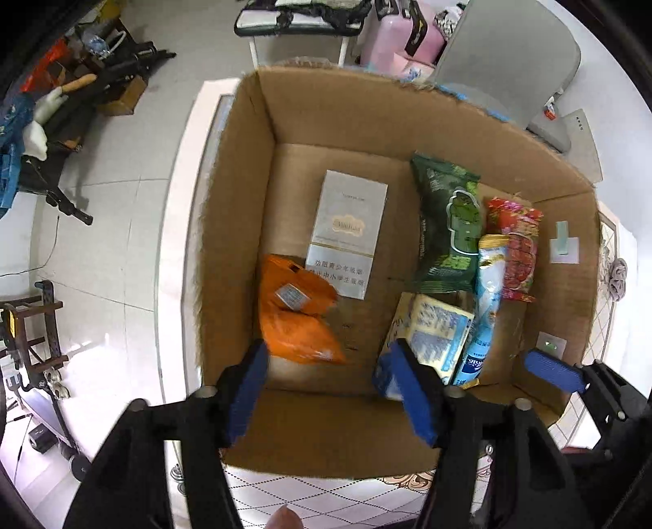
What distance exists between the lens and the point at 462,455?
0.046 m

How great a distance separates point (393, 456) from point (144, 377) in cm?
131.9

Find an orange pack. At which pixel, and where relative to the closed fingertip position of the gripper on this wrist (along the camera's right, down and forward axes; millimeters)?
(296, 309), offset (-21, -13, 37)

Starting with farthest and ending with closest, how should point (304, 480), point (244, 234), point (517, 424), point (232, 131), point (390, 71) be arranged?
point (390, 71)
point (304, 480)
point (244, 234)
point (232, 131)
point (517, 424)

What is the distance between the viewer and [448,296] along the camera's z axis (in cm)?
21.7

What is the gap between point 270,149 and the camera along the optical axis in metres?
0.197

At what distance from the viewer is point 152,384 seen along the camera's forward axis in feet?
3.105

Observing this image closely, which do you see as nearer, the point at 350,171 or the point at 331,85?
the point at 331,85

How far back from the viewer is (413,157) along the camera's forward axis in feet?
0.678

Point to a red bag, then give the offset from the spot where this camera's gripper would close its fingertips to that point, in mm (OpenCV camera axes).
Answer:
[516, 248], offset (199, -65, 78)

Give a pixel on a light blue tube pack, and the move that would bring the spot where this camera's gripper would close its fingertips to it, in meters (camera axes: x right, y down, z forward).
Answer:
(483,309), offset (0.144, -0.005, 0.066)

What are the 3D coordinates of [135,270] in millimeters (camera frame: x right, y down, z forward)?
(-891, -30, 911)

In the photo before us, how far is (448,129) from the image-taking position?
153 millimetres

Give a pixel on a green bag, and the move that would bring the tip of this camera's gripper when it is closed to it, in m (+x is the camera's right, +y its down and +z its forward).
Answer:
[446,228], offset (0.101, -0.076, 0.060)

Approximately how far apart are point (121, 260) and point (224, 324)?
3.938ft

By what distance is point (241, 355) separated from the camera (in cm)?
18.3

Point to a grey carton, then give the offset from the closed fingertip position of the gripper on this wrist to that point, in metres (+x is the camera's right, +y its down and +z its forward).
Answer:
[349,232], offset (0.018, -0.073, 0.080)

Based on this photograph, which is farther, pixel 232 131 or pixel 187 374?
pixel 187 374

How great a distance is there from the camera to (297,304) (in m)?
0.166

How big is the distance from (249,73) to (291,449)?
0.252 metres

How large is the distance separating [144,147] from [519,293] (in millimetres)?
1466

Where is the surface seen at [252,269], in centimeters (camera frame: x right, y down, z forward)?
(-6.3, -0.7, 20.5)

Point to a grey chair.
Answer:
[514, 53]
